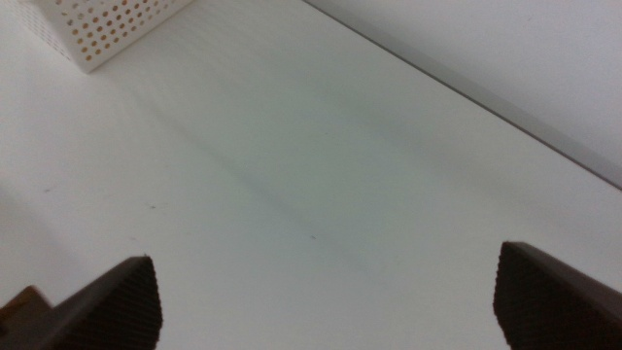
**Question:** Depth estimate for the bin at (x=107, y=23), please. (Unit: centimetres) Reply in plain English.
**Answer:** Roughly 60 cm from the viewpoint.

**Question:** From the camera, how far is the surface at (x=548, y=285)? (Unit: centimetres) Reply in plain English.
**Answer:** The surface at (x=548, y=285) sits about 10 cm away.

**Question:** I'm trying to tell which is farther from the camera, the surface at (x=217, y=324) or the surface at (x=188, y=128). Reply in plain English.
**Answer:** The surface at (x=188, y=128) is farther.

